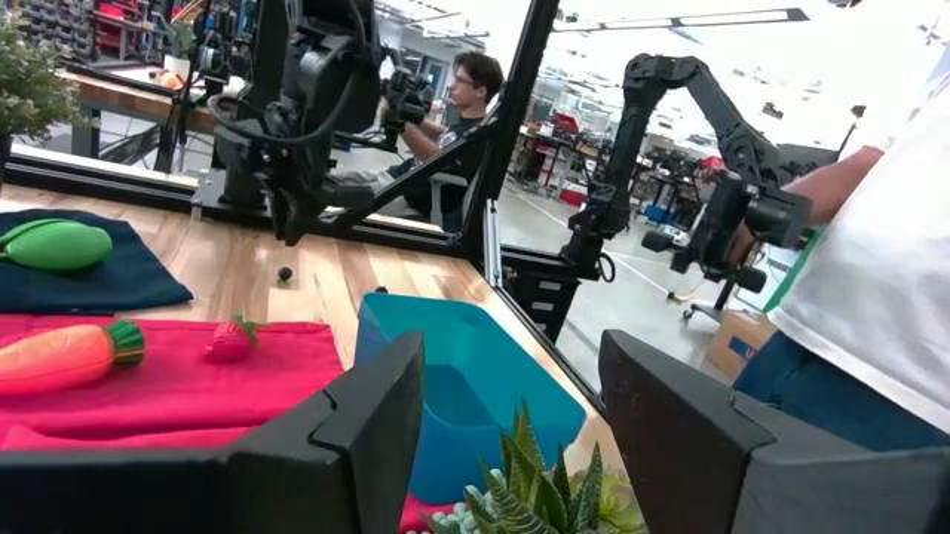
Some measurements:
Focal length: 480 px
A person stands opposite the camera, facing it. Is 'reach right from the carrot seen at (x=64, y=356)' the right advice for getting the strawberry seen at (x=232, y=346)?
no
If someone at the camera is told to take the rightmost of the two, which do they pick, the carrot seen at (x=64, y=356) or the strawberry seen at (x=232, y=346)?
the strawberry
